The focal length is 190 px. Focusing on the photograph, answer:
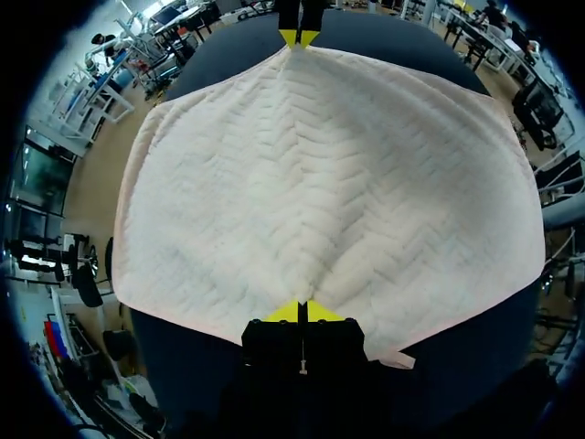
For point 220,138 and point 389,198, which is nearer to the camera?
point 389,198

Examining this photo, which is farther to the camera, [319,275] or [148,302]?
[148,302]

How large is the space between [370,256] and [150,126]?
0.347 metres

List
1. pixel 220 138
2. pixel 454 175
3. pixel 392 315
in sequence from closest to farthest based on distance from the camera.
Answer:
pixel 392 315, pixel 454 175, pixel 220 138

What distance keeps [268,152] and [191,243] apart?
120 millimetres

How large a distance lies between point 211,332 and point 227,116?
0.243 m

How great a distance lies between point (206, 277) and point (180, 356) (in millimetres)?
123

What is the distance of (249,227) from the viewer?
0.166 m

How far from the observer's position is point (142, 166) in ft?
0.682

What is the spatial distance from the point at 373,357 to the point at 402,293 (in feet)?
0.186

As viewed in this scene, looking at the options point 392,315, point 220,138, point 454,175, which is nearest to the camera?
point 392,315

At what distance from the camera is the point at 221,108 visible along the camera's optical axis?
0.203 meters

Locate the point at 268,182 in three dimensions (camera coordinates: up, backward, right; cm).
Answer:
(4.0, -16.9, -2.9)

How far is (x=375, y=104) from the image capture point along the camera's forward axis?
6.71 inches

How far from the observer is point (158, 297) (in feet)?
0.549

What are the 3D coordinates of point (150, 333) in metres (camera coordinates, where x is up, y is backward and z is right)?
(-0.144, -0.172, -0.202)

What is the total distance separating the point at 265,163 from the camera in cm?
17.5

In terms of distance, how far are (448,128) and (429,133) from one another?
0.039 metres

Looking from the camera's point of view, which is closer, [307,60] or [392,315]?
[392,315]

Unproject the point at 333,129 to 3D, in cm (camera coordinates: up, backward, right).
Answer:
(9.4, -17.0, 3.2)

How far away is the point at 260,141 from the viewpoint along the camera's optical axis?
182 mm

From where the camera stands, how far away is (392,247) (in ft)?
0.437

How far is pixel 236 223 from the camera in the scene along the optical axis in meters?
0.171
